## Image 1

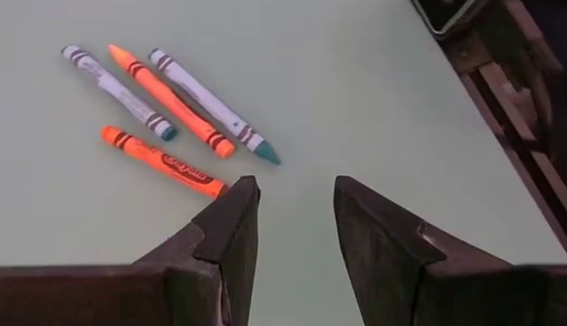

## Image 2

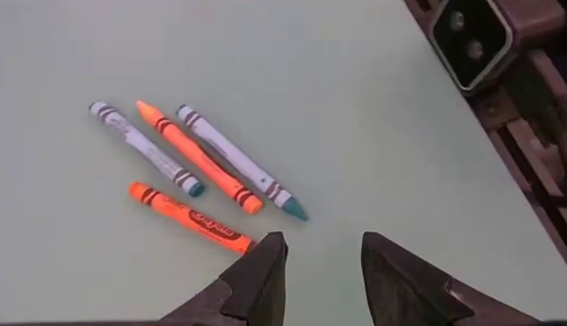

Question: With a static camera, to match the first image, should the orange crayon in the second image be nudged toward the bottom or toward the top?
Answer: toward the top

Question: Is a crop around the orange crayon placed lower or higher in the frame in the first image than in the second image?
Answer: higher

